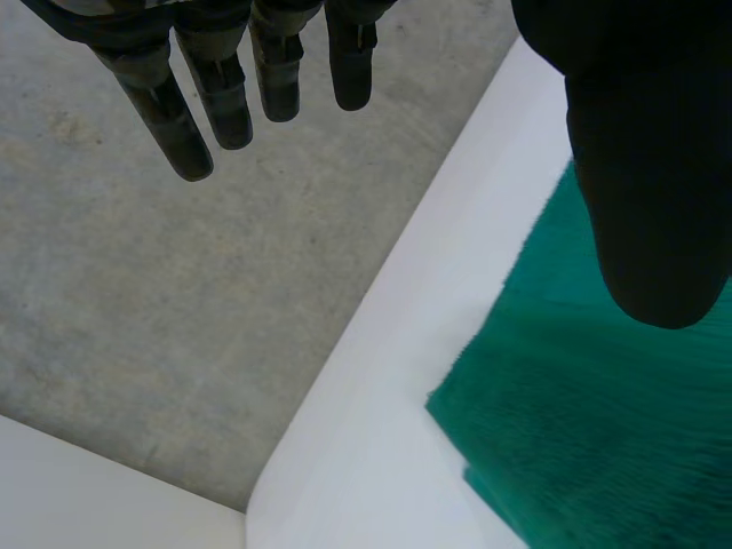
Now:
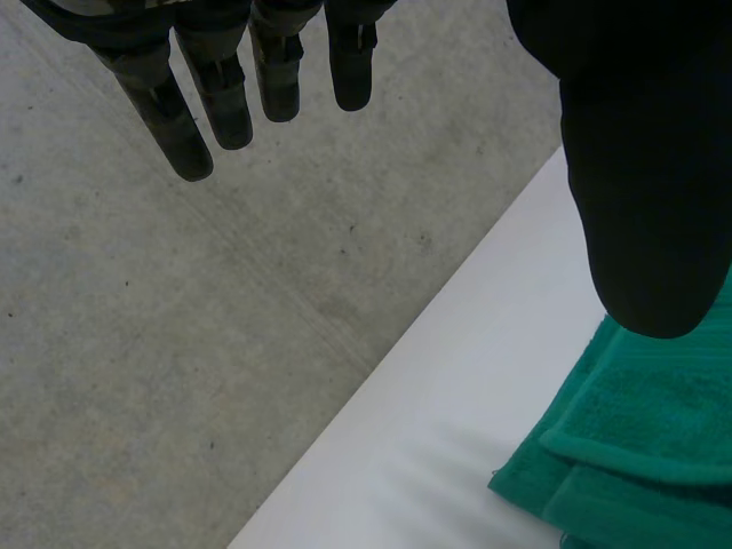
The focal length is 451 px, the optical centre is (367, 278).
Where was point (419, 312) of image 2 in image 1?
[487, 84]
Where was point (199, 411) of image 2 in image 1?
[294, 210]
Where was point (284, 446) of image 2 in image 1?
[378, 233]
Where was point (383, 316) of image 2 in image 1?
[452, 92]
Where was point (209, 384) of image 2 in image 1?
[297, 184]
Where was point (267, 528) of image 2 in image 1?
[382, 297]
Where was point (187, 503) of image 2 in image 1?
[303, 294]
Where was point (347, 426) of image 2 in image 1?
[438, 198]
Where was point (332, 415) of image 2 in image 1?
[418, 199]
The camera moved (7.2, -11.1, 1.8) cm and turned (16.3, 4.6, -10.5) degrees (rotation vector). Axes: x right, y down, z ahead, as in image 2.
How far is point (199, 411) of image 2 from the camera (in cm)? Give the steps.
In image 1: (294, 210)
Lens distortion: small
Corrected for the turn = (294, 210) rotated by (-16.3, -4.6, 10.5) degrees = (259, 323)
Parallax in y = 323 - 411 = -88 px
Pixels from centre = 323 - 278 = 45 px
Depth = (focal length * move down - pixels from centre * move ahead) / parallax = (451 * (-11.1) - 45 * 1.8) / (-88) = (-5006.1 - 81) / (-88) = -5087.1 / (-88) = 57.8 cm
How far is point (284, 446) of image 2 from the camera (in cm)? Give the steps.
In image 1: (378, 233)
Lens distortion: small
Corrected for the turn = (378, 233) rotated by (-16.3, -4.6, 10.5) degrees = (338, 361)
Parallax in y = 361 - 446 = -85 px
Pixels from centre = 361 - 278 = 83 px
Depth = (focal length * move down - pixels from centre * move ahead) / parallax = (451 * (-11.1) - 83 * 1.8) / (-85) = (-5006.1 - 149.4) / (-85) = -5155.5 / (-85) = 60.7 cm
